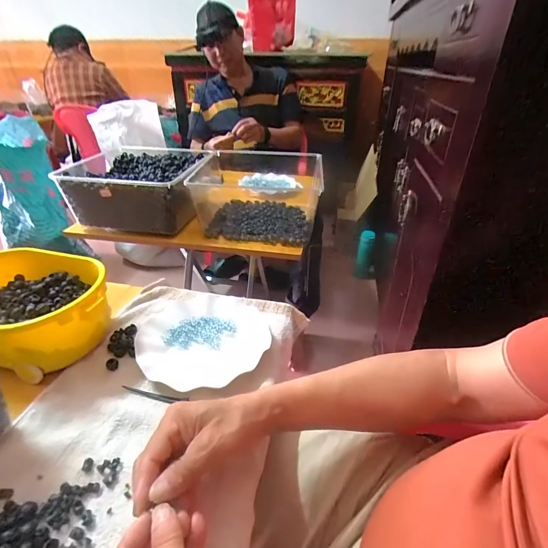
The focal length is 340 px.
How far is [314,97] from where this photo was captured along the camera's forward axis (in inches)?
65.29

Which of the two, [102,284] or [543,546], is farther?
[102,284]

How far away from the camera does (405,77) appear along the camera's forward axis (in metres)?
1.321

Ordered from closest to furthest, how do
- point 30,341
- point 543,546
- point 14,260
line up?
point 543,546, point 30,341, point 14,260

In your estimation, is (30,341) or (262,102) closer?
(30,341)

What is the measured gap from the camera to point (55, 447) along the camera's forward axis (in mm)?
368

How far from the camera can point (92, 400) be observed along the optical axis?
41.3 centimetres

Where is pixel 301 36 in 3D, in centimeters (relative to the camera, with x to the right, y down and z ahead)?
(14.1, -120.0, 169.7)

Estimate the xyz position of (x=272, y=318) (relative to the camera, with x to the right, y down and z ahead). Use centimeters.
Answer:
(-0.3, 7.4, 55.1)

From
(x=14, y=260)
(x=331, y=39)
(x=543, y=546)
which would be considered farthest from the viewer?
(x=331, y=39)

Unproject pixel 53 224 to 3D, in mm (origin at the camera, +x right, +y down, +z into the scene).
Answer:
(-921, -207, 1404)

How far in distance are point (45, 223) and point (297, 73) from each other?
1252 mm

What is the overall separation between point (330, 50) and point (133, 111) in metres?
1.334

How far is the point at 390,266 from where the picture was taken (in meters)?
1.582

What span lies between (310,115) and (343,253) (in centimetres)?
76.2

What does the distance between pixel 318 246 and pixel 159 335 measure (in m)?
1.181

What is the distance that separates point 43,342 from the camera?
0.411 m

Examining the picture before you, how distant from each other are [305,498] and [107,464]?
225 mm

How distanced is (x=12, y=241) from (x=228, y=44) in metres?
1.240

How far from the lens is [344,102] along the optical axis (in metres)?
1.724

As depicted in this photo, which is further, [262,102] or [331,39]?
[331,39]

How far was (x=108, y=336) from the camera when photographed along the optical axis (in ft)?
1.699

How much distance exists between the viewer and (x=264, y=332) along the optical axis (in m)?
0.516
